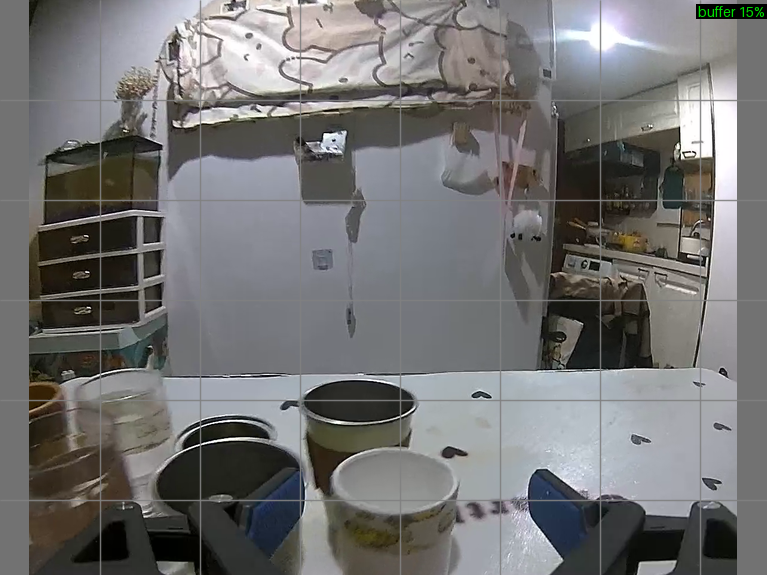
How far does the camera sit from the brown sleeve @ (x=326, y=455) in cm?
Approximately 28 cm.

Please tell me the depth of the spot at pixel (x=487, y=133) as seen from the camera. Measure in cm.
Approximately 119 cm.

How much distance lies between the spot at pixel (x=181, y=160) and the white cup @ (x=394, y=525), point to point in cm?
Approximately 123 cm.

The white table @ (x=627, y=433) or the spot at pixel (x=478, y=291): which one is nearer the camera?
The white table @ (x=627, y=433).

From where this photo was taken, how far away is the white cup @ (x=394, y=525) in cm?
Approximately 18 cm.

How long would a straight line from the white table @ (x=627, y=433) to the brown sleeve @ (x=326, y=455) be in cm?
Approximately 38 cm.

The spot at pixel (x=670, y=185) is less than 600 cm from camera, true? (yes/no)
Yes.

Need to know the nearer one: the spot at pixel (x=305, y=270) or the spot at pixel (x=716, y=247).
The spot at pixel (x=305, y=270).

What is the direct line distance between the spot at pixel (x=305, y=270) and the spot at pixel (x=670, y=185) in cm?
Approximately 256 cm.

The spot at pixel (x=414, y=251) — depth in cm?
Approximately 124 cm.

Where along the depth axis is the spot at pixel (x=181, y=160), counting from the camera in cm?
Approximately 114 cm.

